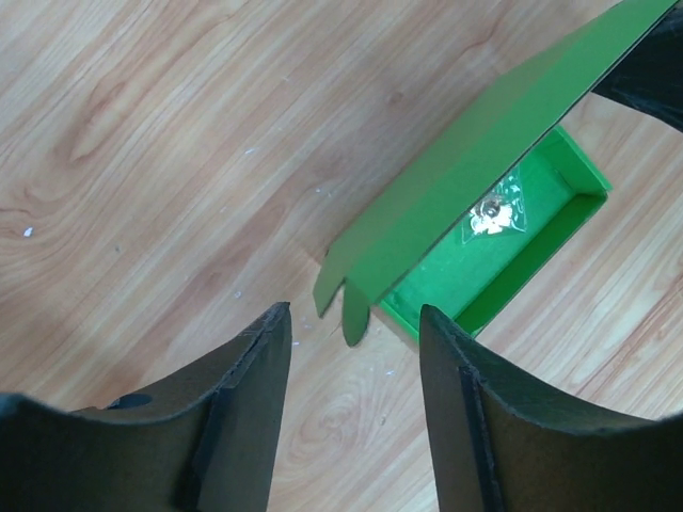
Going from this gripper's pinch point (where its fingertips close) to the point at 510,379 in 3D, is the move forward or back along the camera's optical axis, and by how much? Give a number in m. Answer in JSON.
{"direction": "back", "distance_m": 0.062}

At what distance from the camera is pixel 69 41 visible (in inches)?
9.11

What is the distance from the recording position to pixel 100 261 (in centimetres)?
23.8

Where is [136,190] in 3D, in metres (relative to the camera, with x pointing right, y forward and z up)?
(-0.104, 0.238, 0.033)

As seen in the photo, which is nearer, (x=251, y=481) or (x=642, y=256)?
(x=251, y=481)

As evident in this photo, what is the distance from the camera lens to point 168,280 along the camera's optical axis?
241 millimetres

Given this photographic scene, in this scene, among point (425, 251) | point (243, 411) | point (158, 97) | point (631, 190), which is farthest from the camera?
point (631, 190)

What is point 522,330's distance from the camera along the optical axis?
257 millimetres

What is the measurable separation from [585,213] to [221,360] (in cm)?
21.6

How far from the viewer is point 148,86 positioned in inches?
9.26

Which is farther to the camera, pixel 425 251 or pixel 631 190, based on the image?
pixel 631 190

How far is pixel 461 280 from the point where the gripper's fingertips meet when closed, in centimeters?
11.9

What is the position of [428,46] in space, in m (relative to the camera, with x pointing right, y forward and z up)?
(0.046, 0.244, 0.112)

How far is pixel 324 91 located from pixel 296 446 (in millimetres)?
191

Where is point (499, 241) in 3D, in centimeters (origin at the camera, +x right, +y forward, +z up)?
(8.7, 25.1, 0.8)

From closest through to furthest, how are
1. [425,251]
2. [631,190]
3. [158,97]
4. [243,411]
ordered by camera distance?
[243,411] < [425,251] < [158,97] < [631,190]

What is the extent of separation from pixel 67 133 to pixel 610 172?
291mm

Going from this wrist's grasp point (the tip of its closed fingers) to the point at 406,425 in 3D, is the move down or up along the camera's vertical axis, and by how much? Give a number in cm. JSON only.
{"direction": "down", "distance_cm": 7.6}

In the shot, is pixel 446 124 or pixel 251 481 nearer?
pixel 251 481

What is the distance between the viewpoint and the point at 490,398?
0.077m

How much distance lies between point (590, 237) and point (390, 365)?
0.444 feet

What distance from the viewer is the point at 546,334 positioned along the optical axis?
25.8 centimetres

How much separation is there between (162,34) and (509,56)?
182mm

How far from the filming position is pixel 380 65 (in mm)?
243

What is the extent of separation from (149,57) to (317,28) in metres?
0.086

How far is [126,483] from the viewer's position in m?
0.050

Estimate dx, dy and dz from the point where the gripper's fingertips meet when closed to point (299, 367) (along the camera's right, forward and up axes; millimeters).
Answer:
(-27, 100, -41)
